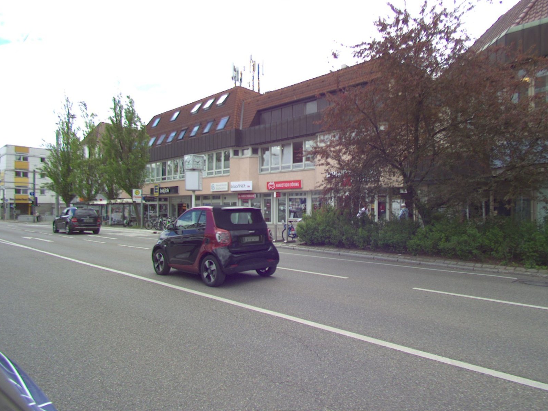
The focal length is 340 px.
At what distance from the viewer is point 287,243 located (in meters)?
6.07

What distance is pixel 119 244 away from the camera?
51.9 feet

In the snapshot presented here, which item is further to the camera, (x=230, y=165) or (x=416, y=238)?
(x=230, y=165)

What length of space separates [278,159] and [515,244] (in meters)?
24.0

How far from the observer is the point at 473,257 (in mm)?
9853

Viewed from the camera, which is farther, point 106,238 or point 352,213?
point 106,238

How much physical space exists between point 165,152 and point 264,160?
13560 millimetres

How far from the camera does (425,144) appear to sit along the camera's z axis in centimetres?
1089

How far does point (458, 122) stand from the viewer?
443 inches

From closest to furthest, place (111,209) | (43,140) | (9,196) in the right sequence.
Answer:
(111,209) → (43,140) → (9,196)

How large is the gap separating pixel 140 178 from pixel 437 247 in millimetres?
28292

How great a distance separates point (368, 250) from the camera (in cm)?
1217

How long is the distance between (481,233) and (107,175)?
123 feet

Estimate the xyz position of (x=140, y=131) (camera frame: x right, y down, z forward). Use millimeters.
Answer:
(-12732, -6888, 33212)

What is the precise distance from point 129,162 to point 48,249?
2086 cm

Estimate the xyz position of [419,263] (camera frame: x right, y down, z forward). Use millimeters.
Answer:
(4326, 1679, 9971)

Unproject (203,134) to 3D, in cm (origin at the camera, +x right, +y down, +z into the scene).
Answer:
(-683, -671, 3374)

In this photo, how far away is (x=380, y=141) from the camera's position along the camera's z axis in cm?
1333

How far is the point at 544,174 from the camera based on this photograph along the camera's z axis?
8.62 m

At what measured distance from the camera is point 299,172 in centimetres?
2671

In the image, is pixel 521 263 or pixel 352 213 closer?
pixel 521 263

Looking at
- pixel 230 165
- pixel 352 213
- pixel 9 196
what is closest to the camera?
pixel 352 213

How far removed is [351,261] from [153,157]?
34295 millimetres
